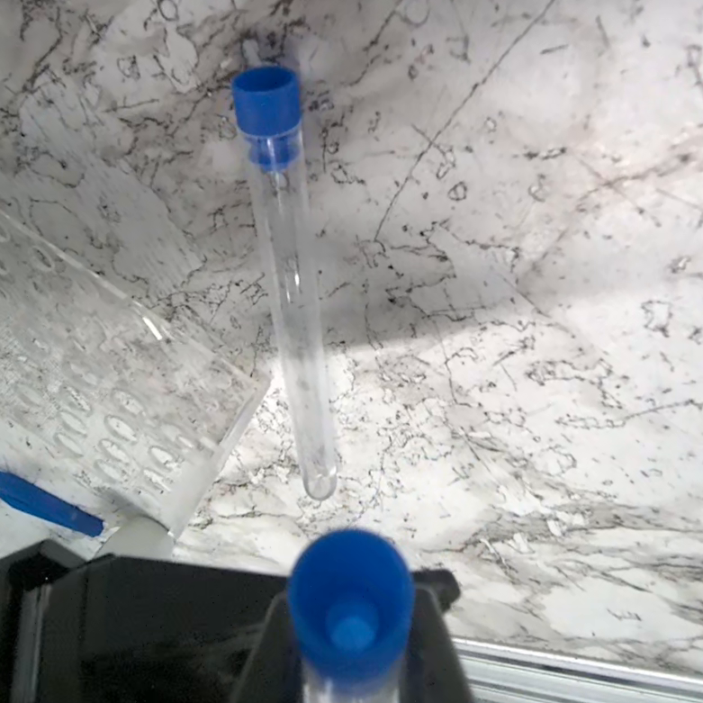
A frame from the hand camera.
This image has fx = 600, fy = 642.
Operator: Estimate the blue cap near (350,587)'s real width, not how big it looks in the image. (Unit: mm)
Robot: 16
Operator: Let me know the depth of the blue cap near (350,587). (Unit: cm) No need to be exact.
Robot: 8
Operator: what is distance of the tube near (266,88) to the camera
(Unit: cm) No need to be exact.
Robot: 13
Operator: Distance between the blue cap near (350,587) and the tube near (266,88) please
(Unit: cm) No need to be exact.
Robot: 10
